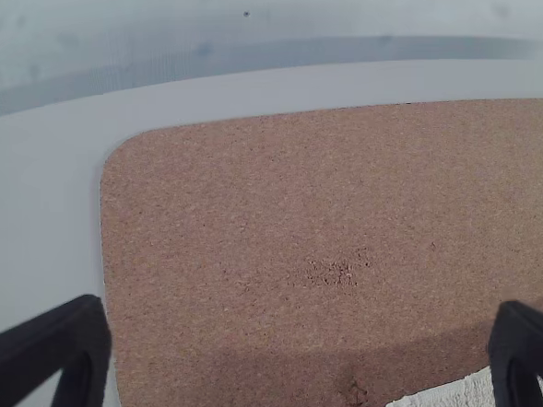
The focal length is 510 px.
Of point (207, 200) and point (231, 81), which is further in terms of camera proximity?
point (231, 81)

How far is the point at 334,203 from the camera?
303mm

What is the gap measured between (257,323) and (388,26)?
563 mm

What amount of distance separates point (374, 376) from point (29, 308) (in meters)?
0.195

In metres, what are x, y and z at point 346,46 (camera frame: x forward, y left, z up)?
(0.706, -0.106, 0.229)

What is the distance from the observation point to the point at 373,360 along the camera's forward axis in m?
0.250

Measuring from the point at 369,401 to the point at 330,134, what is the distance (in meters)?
0.174

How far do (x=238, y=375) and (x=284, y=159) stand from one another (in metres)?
0.139

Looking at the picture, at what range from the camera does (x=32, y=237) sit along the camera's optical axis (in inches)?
10.92

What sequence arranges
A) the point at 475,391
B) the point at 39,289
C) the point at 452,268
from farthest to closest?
1. the point at 452,268
2. the point at 39,289
3. the point at 475,391

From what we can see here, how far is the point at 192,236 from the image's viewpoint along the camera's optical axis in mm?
285

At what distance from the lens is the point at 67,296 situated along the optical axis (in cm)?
25.9

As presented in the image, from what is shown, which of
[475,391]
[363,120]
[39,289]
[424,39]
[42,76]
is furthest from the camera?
[424,39]

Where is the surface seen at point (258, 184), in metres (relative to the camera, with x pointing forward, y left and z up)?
(0.307, 0.008, 0.011)

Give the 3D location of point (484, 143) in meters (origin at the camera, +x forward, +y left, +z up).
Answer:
(0.340, -0.154, 0.044)

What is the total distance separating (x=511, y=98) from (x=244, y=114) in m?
0.221

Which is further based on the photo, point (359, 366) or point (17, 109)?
point (17, 109)

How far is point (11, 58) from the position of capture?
0.585 metres

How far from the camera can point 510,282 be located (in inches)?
10.98

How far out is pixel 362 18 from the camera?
667 millimetres

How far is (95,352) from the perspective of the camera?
92 mm

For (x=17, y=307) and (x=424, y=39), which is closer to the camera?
(x=17, y=307)

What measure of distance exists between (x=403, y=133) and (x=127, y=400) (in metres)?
0.246
